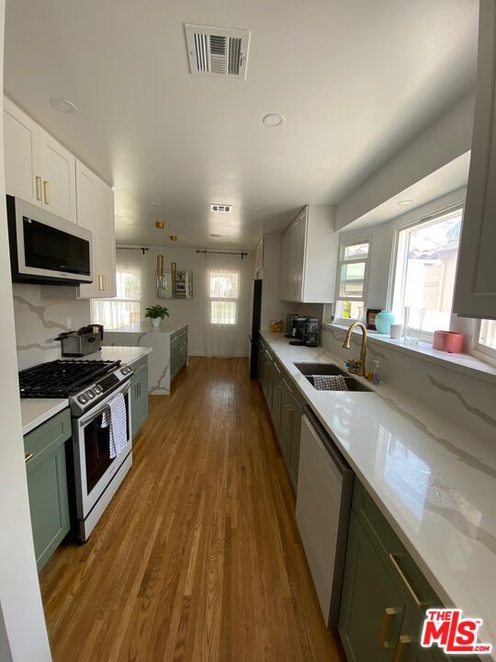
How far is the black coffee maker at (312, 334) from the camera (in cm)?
321.5
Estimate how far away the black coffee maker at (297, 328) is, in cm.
349.0
